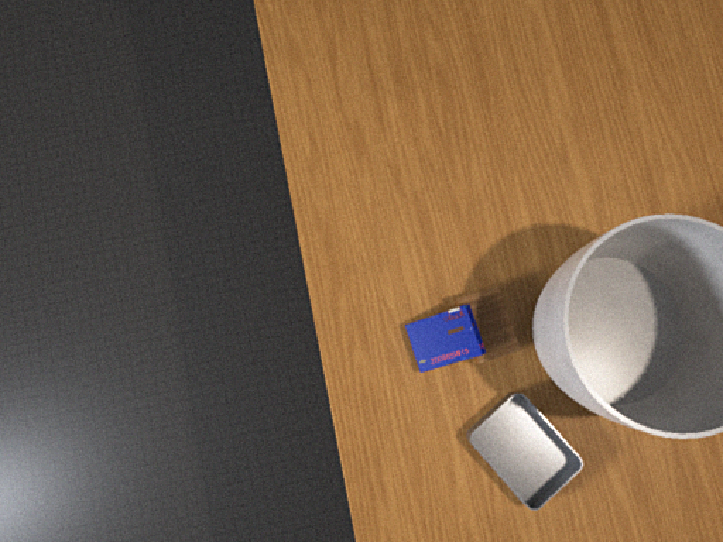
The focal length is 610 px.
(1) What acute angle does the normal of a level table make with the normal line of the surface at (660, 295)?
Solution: 0°
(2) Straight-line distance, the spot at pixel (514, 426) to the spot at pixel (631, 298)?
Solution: 20 cm
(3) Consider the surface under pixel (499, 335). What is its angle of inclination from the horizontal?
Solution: 0°
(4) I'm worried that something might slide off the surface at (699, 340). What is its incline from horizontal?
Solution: 81°
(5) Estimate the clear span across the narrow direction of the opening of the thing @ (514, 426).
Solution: 8 cm
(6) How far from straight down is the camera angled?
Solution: 8°
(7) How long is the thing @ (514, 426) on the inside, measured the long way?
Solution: 10 cm
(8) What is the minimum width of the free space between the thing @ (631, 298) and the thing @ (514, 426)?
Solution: 3 cm
